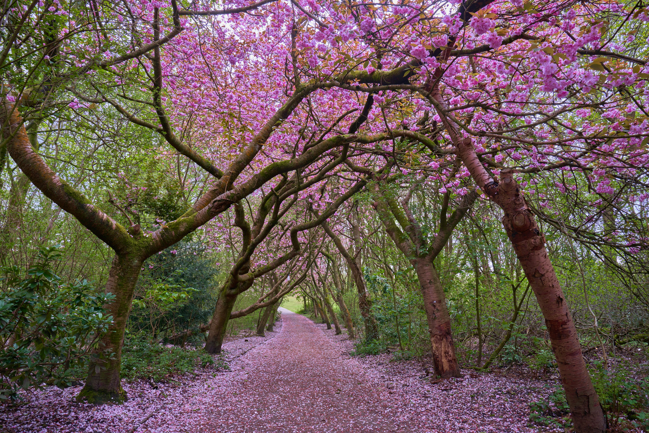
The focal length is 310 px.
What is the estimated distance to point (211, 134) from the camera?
7.99 metres

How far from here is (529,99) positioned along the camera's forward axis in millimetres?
4559

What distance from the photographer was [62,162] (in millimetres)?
6562

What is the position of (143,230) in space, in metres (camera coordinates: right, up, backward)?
(-3.65, -0.29, -6.30)

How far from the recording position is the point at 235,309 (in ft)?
44.5

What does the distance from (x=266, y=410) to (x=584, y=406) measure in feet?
11.7

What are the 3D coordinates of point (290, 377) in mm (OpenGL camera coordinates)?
(-701, -3276, -6371)

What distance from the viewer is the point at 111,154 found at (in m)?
5.55

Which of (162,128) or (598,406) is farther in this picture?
(162,128)

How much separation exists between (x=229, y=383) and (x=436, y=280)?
4.19m

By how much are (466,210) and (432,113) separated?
65.1 inches

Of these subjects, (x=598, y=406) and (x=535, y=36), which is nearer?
(x=598, y=406)

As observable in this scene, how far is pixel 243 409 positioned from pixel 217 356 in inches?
156

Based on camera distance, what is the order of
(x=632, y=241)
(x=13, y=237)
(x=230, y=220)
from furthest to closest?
(x=230, y=220) → (x=13, y=237) → (x=632, y=241)

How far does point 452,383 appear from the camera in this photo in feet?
15.3

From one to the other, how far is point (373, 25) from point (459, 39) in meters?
1.02

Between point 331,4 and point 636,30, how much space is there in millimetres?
3324

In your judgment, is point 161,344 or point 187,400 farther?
point 161,344

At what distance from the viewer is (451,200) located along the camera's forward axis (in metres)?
5.53

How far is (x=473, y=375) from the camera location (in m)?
4.87

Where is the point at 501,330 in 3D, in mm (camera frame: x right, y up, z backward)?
(3020, -1948, -5340)

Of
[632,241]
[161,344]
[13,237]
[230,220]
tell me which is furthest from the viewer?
[230,220]

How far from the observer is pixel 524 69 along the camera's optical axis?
10.5 feet
